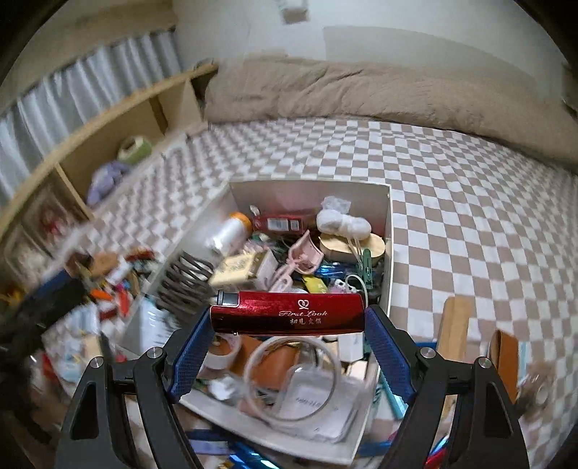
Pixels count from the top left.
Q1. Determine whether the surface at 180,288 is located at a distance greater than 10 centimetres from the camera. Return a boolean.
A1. true

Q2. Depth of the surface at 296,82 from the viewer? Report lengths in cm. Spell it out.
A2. seventy-two centimetres

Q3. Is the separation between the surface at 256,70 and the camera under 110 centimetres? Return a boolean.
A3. true

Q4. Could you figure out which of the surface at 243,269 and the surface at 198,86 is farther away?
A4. the surface at 198,86

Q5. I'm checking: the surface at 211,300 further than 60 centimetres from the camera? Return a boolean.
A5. false

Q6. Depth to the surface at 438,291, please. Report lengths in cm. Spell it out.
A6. twenty-seven centimetres

